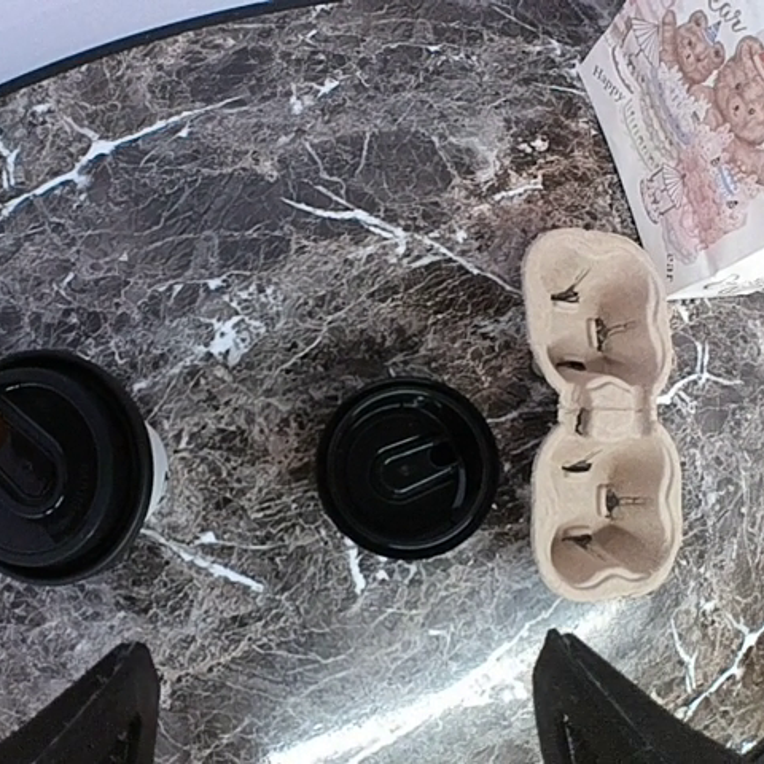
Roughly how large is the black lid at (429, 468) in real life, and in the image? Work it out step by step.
Real size ≈ 8.9 cm
Endpoints: (317, 468), (498, 468)
Size in pixels = 498 − 317 = 181 px
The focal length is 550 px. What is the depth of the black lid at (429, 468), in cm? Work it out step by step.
Depth = focal length × real size ÷ size in pixels = 550 × 8.9 ÷ 181 = 27.0 cm
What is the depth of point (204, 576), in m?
0.28
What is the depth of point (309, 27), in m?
0.35
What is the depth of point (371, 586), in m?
0.29
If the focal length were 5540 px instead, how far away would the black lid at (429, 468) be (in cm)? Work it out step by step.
Depth = focal length × real size ÷ size in pixels = 5540 × 8.9 ÷ 181 = 272.4 cm
